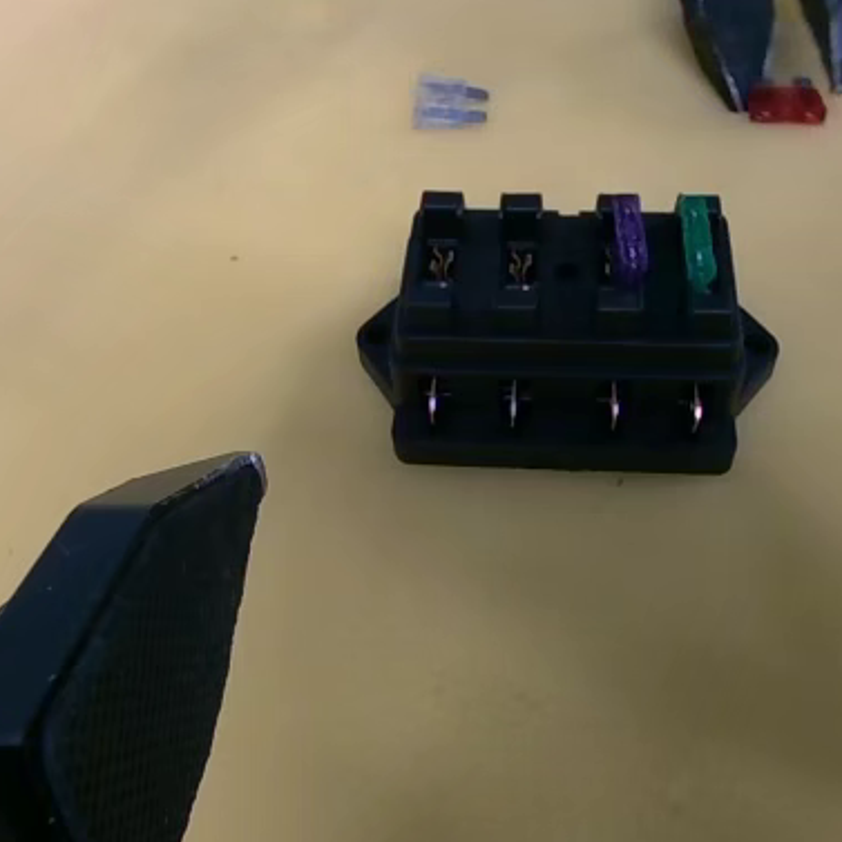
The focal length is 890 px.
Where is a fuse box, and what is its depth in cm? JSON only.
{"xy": [568, 333], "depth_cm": 15.5}
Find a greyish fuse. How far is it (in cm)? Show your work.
Position in the image: (452, 99)
Edges: (414, 102), (488, 102)
Span in pixels = 488 - 414 = 74 px
Real span ≈ 2.0 cm
Depth = focal length · real span / span in pixels = 890 · 2.0 / 74 = 24.1 cm
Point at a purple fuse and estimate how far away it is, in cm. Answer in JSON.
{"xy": [619, 240], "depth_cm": 15.8}
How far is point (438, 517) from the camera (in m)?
0.165
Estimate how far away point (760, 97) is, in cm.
22.8
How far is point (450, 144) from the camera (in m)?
0.225
